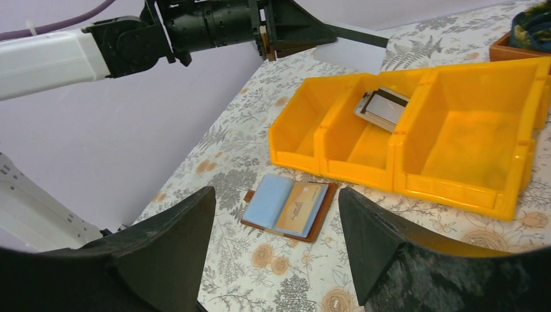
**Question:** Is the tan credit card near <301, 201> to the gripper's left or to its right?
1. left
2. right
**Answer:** 2

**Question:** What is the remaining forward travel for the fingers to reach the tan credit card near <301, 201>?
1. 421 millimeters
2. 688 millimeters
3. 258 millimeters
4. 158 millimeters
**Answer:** 4

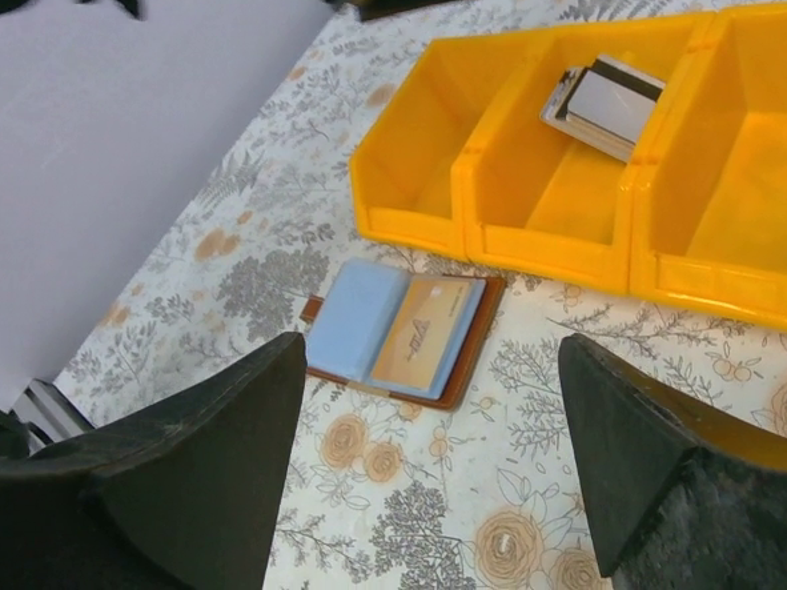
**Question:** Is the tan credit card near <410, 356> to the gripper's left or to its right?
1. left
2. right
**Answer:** 1

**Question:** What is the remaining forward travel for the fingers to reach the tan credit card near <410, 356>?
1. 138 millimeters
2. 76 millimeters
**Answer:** 1

